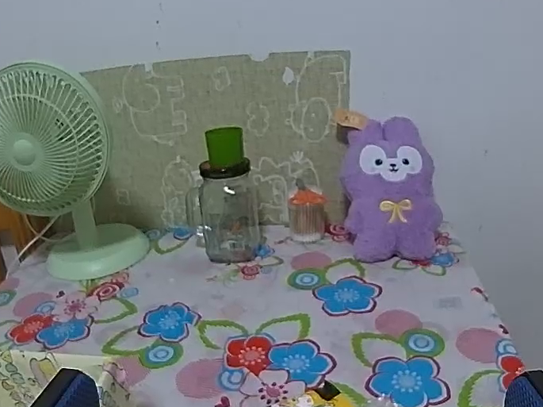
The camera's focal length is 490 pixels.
<question>Of the two, the purple plush rabbit and the flower-print cloth at (210, 343), which one is farther back? Format: JSON</question>
<answer>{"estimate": "purple plush rabbit"}</answer>
<question>Test: the purple plush rabbit width greater than 2 inches? Format: JSON</question>
<answer>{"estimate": true}</answer>
<question>Estimate the camera's range to the green fan. (in inches) Format: JSON</question>
<answer>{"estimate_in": 21.4}</answer>
<question>Determine the distance from the flower-print cloth at (210, 343) to the green fan at (38, 140). (in inches) Format: JSON</question>
<answer>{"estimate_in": 13.1}</answer>
